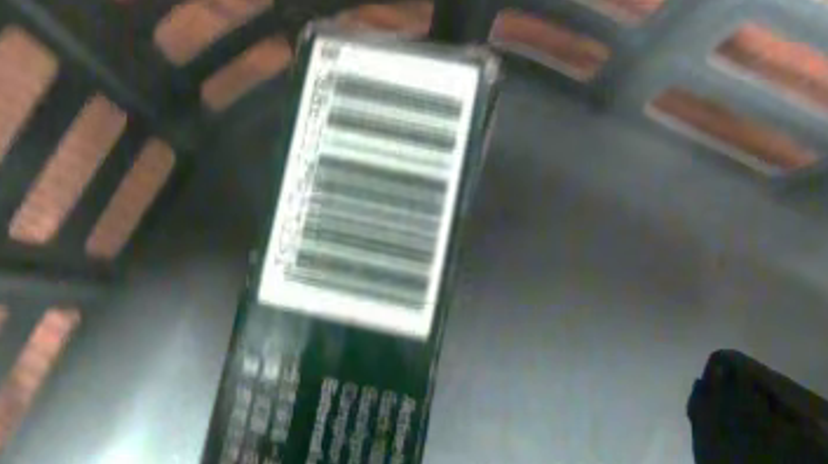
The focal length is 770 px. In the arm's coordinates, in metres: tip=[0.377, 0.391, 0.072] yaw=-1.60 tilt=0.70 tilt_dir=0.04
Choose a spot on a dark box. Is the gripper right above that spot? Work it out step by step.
Dark box: at (357, 268)
Going straight down, the gripper lands at: (319, 396)
Offset right in the picture ≈ 0.006 m
Offset up in the picture ≈ 0.014 m
Picture right, in the arm's axes = (cos(yaw), sin(yaw)) = (cos(-1.60), sin(-1.60)) = (-0.029, -1.000)
Picture up, in the arm's axes = (-sin(yaw), cos(yaw)) = (1.000, -0.029)
Move = offset right × picture right + offset up × picture up = 0.006 × (-0.029, -1.000) + 0.014 × (1.000, -0.029) = (0.014, -0.006) m
Target = tip + move = (0.377, 0.391) + (0.014, -0.006) = (0.391, 0.385) m
Length of the move = √(0.014² + (-0.006)²) = 0.015 m
Lined up (within 0.02 m)? 0.015 < 0.02, so yes
